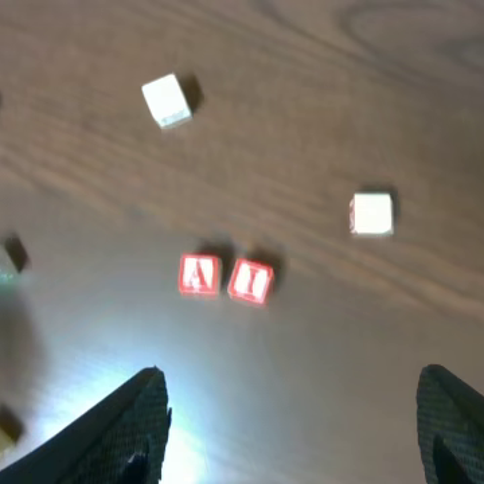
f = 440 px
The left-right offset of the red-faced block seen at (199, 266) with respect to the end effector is 7.3 cm left.
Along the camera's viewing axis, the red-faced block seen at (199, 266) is 35.8 cm out.
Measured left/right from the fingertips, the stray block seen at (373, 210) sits 7.0 cm right.
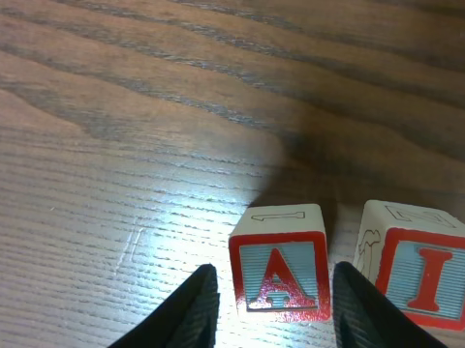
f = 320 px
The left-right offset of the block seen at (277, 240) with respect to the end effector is 0.2 cm right.
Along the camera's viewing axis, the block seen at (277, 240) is 9.1 cm out.
